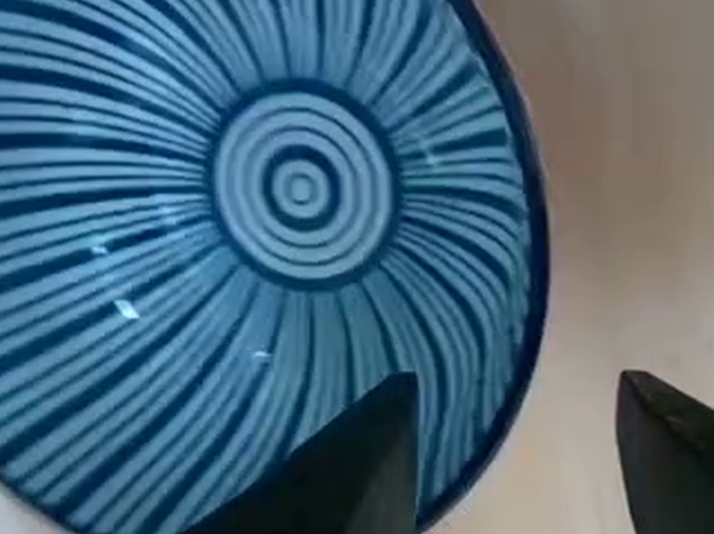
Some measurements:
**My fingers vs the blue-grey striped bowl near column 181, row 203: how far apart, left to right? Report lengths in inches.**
Best guess: 2.9 in to the left.

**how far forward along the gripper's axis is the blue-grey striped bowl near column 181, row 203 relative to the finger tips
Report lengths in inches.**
That'd be 2.4 in.

